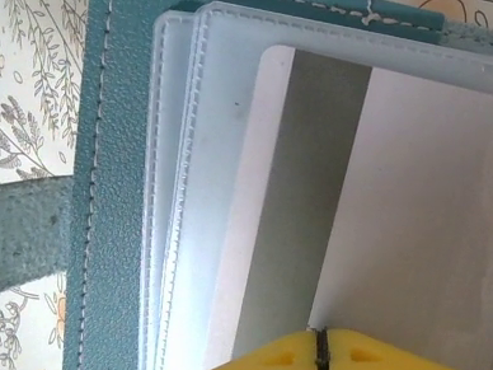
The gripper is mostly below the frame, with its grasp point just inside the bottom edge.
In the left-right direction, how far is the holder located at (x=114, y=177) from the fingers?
3.6 centimetres left, approximately.
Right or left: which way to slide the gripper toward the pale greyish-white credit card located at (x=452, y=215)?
From what I can see, right.
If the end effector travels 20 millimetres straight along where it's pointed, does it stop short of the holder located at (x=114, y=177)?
no
